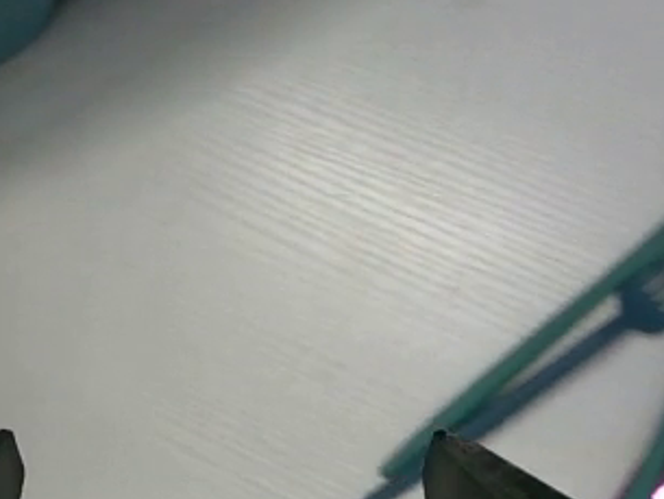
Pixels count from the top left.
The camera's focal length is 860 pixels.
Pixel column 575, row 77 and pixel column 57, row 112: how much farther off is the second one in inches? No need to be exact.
2 inches
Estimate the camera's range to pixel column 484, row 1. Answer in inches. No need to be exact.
15 inches
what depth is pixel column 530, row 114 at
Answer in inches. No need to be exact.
14 inches
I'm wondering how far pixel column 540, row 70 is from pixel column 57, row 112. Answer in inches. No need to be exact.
9 inches
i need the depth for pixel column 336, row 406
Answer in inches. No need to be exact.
13 inches
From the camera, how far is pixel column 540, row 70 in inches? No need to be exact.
14 inches
